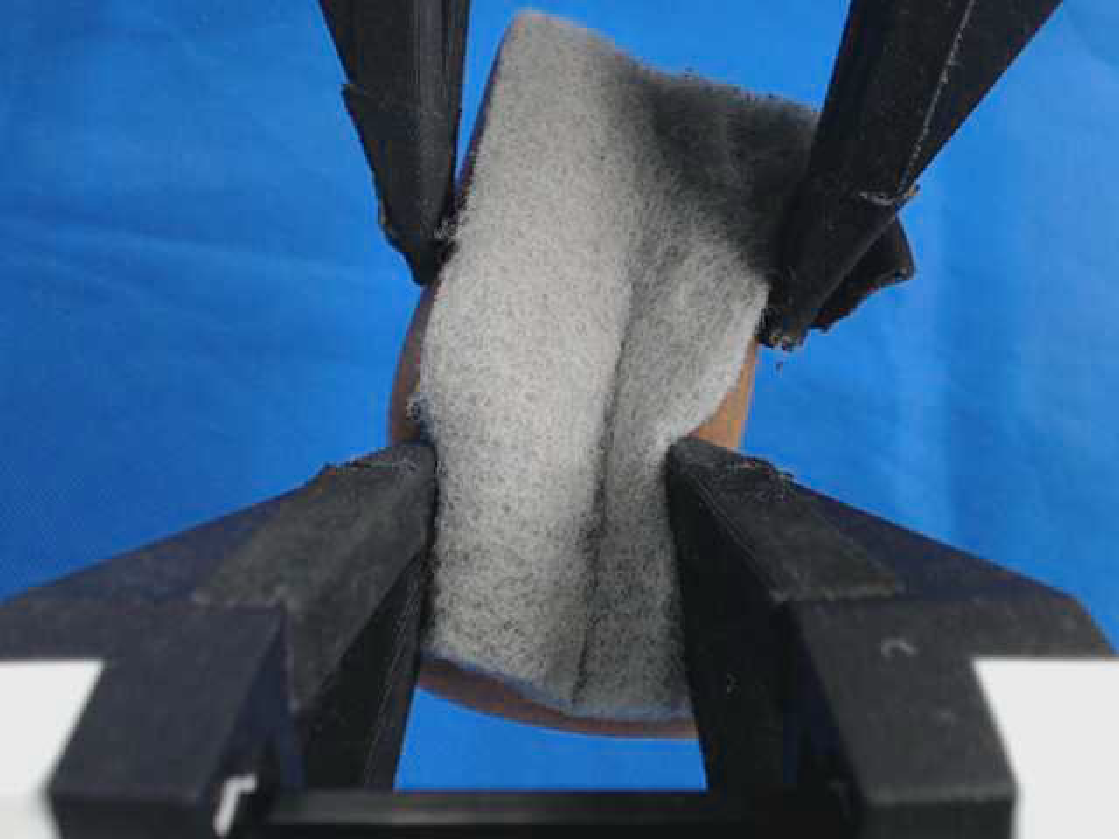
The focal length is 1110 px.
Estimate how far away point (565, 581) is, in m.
0.146
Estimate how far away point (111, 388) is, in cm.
29.8
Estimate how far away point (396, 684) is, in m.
0.133
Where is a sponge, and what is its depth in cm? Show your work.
Position in the image: (604, 284)
Opposite edges: (521, 693), (652, 71)
Span in pixels = √((652 - 521)² + (693 - 71)²) = 636 px
True span ≈ 9.2 cm
Distance from the camera = focal length · true span / span in pixels = 1110 · 9.2 / 636 = 16.1 cm
